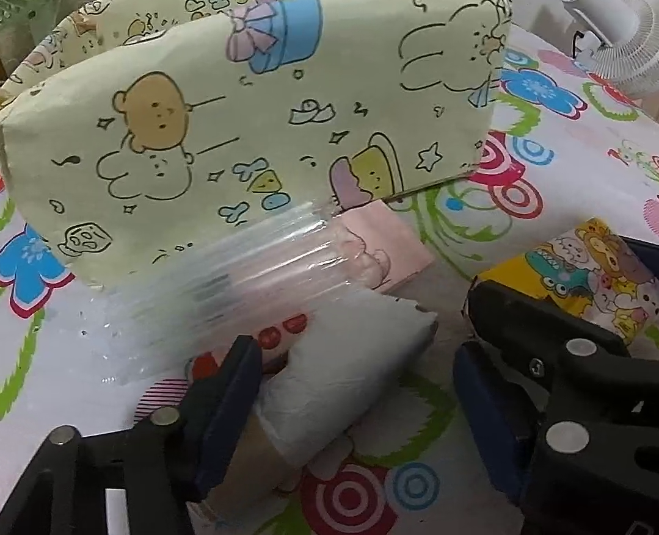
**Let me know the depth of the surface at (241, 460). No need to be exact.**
~9 centimetres

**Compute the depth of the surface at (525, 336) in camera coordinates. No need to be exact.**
~9 centimetres

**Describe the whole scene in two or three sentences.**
A white cloth printed with colourful flowers, leaves and circles covers the surface, and a pale yellow item with cartoon drawings stands at the back. In front of it are a clear plastic wrapper, a pink item and a whitish wrapped item, with a yellow cartoon packet to the right. Black gripper parts fill the lower corners, and part of a white fan shows at the top right.

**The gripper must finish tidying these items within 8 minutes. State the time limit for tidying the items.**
8 minutes

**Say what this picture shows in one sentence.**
Black gripper jaws reach over a white floral cloth holding a pale yellow cartoon-print item, a clear plastic wrapper, a pink item, a whitish wrapped item and a small colourful cartoon packet.

